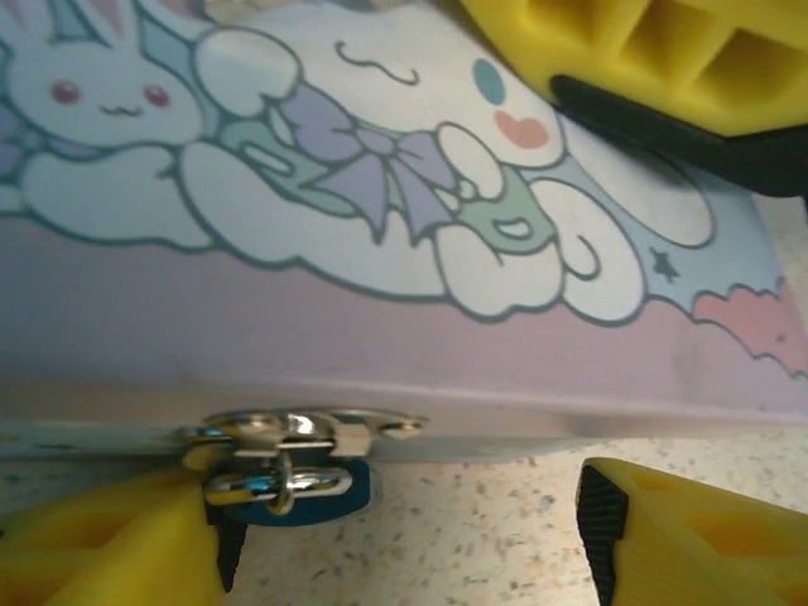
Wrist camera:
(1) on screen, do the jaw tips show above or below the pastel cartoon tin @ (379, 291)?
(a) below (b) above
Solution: a
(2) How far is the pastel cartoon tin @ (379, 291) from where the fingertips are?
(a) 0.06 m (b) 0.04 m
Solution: a
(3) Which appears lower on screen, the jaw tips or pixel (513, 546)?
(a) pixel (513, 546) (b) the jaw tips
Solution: a
